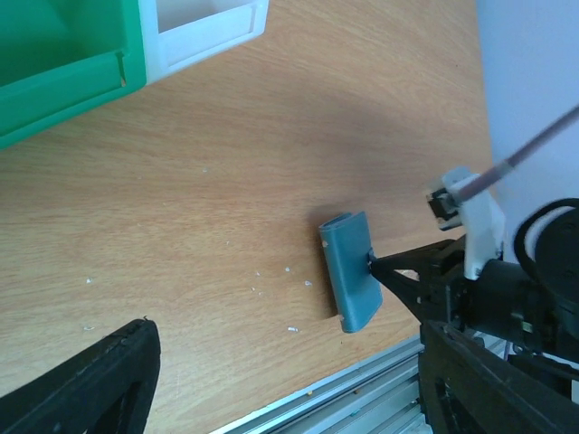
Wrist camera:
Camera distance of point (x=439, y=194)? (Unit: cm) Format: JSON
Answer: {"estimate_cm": 25.6}
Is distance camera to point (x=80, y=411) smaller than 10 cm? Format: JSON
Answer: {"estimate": true}
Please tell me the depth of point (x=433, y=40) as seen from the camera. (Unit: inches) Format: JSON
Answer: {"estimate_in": 22.9}
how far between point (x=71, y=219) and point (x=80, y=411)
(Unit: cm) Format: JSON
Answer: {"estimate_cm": 18.2}
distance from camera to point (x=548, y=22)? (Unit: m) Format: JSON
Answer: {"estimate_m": 0.671}
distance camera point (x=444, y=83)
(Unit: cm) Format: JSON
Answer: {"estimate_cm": 59.3}
